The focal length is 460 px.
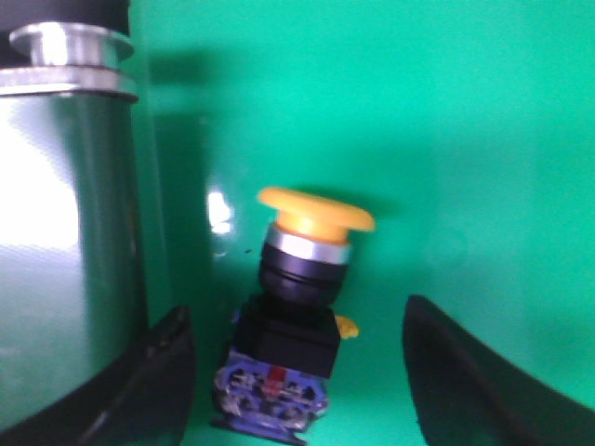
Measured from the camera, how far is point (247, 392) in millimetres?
146

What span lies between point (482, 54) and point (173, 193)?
13.2 cm

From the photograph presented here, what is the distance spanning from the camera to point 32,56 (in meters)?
0.108

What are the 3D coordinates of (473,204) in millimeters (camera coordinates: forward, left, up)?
(181, -71, 3)

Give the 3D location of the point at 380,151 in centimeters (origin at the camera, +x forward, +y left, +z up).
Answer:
(17.9, -3.4, 2.4)

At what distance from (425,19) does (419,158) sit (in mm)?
54

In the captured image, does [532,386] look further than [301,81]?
No

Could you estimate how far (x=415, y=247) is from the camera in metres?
0.180

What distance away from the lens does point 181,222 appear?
174mm

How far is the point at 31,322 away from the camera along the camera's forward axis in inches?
4.16

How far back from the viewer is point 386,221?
0.180 metres

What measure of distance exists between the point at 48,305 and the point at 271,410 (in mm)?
76

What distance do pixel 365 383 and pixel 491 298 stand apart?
0.196ft

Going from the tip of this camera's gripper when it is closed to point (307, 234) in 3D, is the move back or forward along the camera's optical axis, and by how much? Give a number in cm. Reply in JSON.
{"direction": "forward", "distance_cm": 2.9}

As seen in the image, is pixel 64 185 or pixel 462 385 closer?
pixel 462 385

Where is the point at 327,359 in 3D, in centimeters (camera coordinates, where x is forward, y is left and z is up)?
(14.7, -1.1, -4.7)

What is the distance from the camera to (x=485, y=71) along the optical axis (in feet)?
0.592

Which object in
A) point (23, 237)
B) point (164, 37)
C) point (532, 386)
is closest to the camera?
point (532, 386)

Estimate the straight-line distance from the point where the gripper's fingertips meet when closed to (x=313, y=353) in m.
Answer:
0.033

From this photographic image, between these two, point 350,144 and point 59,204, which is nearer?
point 59,204

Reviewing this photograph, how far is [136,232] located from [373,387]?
0.115 m

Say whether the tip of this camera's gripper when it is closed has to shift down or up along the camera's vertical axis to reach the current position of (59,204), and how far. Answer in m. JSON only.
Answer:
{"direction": "up", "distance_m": 0.034}

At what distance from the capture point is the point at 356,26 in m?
0.178

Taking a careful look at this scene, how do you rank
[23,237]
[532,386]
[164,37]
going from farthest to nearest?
[164,37], [23,237], [532,386]

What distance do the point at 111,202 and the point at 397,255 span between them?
11.1 centimetres

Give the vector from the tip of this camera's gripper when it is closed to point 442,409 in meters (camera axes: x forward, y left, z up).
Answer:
(-0.023, -0.027, -0.008)

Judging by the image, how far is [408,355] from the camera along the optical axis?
11.5 centimetres
